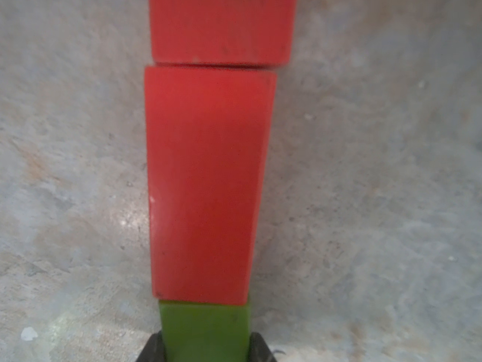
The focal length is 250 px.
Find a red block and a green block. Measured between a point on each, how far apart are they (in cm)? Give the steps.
Red block: at (206, 245), depth ≈ 7.0 cm
Green block: at (204, 330), depth ≈ 8.2 cm
Offset across the image ≈ 2.8 cm
Depth offset = 8.2 - 7.0 = 1.2 cm
Total distance = sqrt(offset across the image^2 + depth offset^2) = sqrt(2.8^2 + 1.2^2) = 3.0 cm
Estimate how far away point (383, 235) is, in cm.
8.2
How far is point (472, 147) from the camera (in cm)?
7.1
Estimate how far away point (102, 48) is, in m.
0.068
